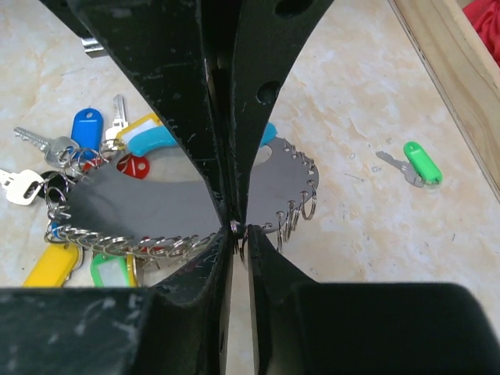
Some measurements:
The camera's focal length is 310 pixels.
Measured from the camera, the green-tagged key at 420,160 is 0.290 m away.
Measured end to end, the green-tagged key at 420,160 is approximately 0.048 m.
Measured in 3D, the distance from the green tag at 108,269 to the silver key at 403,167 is 0.268 m.
